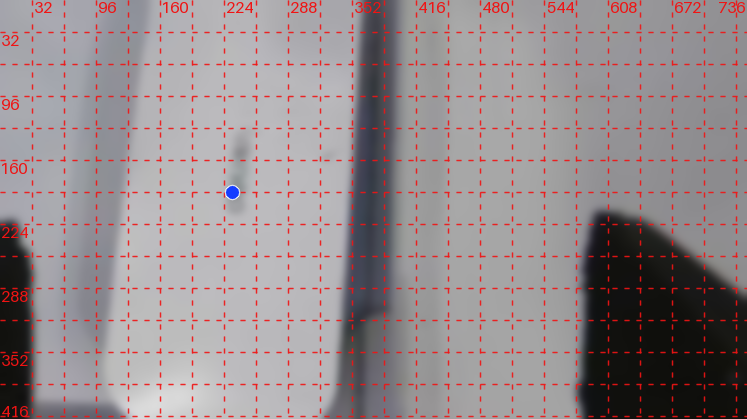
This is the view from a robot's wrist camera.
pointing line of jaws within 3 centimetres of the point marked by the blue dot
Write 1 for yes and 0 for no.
0
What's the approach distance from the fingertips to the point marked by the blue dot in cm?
13.9 centimetres
